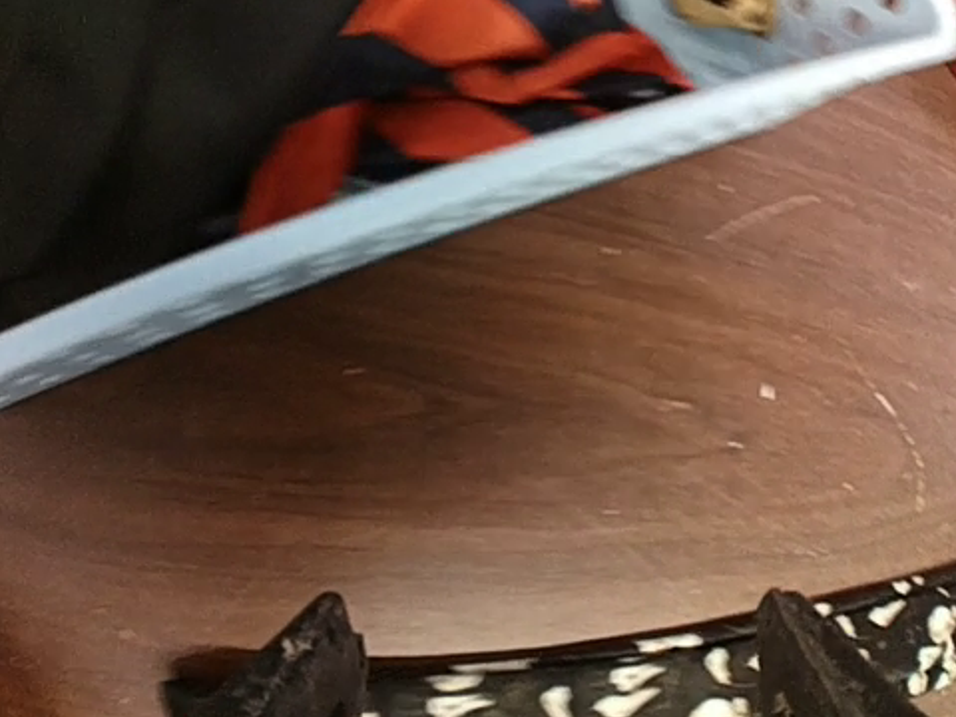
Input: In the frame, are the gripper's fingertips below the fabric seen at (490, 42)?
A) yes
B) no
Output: A)
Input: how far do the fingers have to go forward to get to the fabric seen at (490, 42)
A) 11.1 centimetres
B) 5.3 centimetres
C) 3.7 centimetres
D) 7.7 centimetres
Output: A)
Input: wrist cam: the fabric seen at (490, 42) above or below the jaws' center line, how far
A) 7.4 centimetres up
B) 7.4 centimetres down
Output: A)
